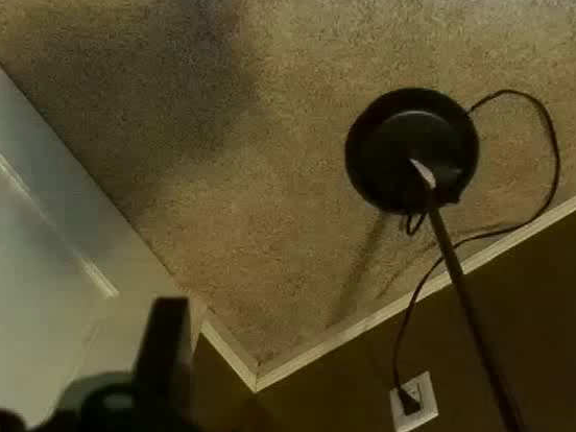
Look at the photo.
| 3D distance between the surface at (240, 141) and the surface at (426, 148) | 0.29 m |
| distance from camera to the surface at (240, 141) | 1.23 m |
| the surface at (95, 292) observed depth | 1.08 m |
